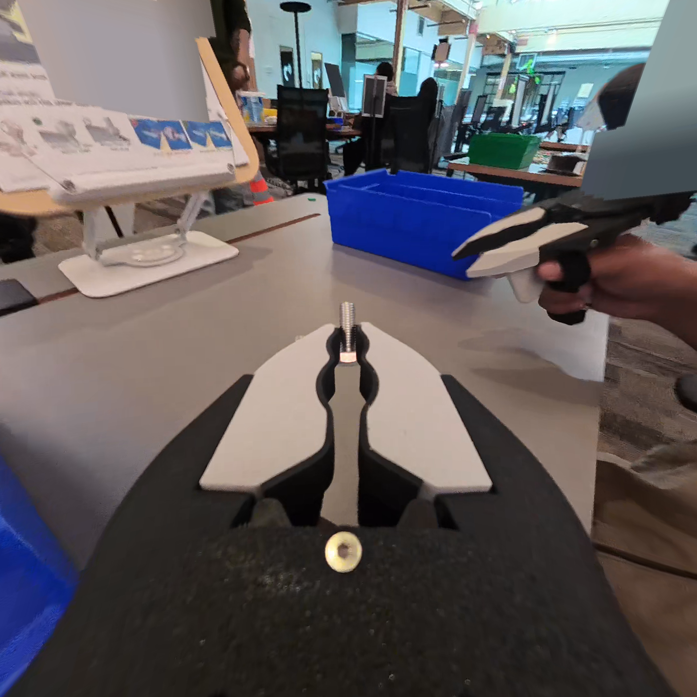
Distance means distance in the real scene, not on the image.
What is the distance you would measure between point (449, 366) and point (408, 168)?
2382 millimetres

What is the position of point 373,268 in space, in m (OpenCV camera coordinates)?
(0.041, -0.131, 0.476)

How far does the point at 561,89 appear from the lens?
4.714m

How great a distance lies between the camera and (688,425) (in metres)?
1.158

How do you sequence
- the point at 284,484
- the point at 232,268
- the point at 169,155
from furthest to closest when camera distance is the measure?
the point at 232,268
the point at 169,155
the point at 284,484

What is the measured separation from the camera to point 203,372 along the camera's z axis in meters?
0.280

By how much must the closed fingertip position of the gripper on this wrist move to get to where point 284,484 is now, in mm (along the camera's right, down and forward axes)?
(-13, 39, -79)

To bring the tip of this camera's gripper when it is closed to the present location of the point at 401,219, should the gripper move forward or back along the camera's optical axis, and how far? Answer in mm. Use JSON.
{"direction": "forward", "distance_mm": 305}

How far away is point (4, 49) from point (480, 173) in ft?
5.737

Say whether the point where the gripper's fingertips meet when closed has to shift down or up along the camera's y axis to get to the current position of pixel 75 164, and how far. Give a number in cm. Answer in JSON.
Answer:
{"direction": "up", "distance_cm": 18.3}

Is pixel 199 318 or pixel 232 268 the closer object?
pixel 199 318

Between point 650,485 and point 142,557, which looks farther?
point 650,485

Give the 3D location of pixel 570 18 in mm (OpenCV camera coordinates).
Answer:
(3531, -5260, 4658)

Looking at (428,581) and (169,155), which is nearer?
(428,581)

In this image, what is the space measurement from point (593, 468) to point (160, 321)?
0.437 metres

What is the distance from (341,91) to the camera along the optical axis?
139.89 inches

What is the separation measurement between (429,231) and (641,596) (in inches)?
16.74

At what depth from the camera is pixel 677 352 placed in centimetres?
151.6

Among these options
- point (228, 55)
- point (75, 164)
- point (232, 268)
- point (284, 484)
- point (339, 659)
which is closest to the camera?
point (339, 659)

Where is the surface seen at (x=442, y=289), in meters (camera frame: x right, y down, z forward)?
(0.137, -0.086, 0.427)

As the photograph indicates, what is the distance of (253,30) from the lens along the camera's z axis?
499.3cm

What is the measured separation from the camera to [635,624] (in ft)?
0.650

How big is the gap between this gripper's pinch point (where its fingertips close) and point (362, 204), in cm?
39.7

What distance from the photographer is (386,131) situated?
126.73 inches

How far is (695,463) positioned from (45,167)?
2.323 feet

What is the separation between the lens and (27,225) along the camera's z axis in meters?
1.293

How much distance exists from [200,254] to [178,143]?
6.17 inches
